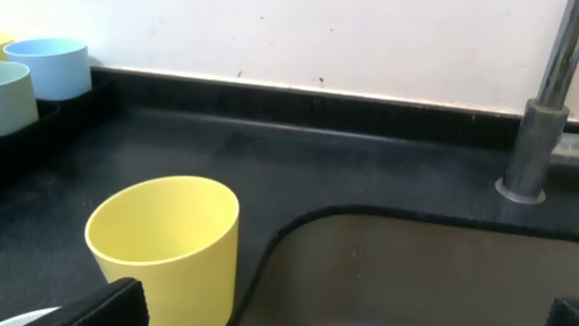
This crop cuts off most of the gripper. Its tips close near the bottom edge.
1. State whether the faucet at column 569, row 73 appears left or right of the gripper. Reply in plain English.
Right, I think.
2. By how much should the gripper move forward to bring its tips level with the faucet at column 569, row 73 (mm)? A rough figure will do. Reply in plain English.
It's 282 mm.
